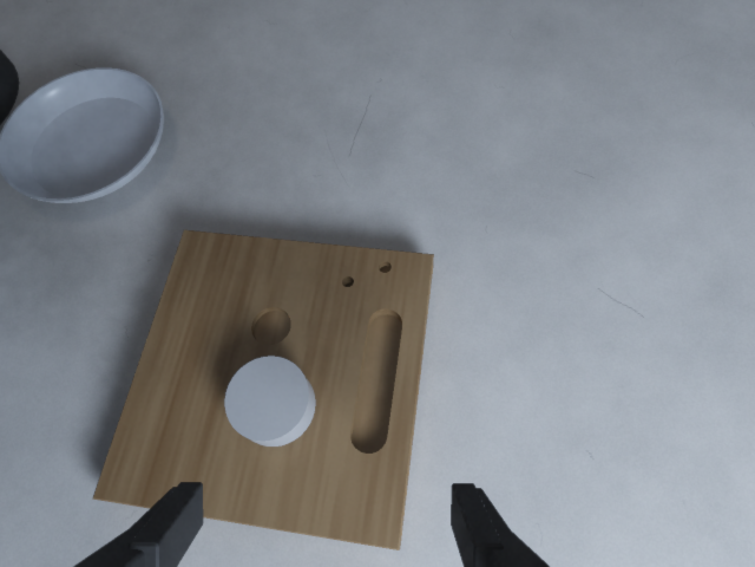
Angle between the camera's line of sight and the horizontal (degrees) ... 65
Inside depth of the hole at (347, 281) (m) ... 0.007
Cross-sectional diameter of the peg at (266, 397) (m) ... 0.030
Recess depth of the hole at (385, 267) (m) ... 0.004
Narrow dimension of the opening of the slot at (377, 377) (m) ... 0.014
